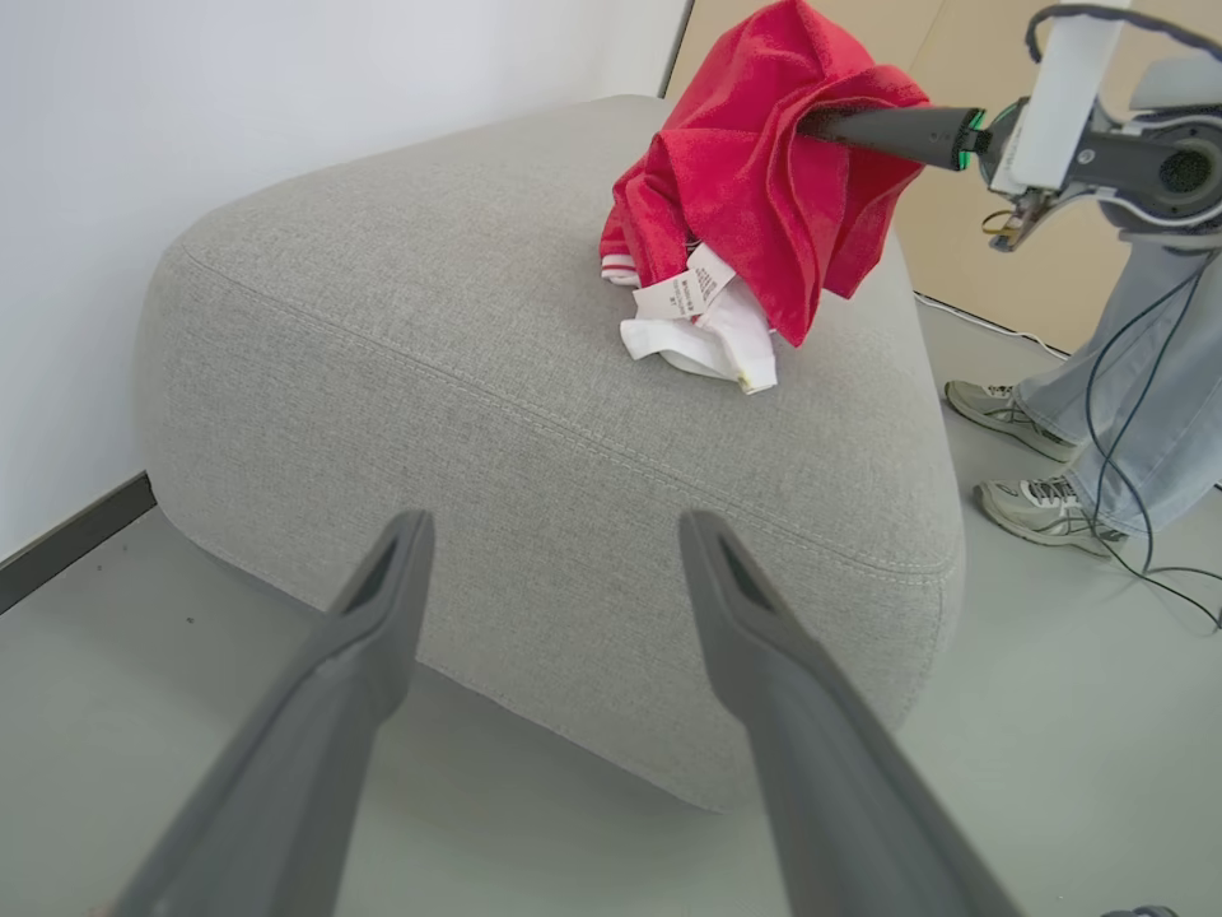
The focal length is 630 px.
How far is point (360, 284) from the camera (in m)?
0.352
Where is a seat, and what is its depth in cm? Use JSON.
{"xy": [467, 345], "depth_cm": 33.8}
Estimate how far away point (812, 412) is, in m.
0.351
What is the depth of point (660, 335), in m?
0.332
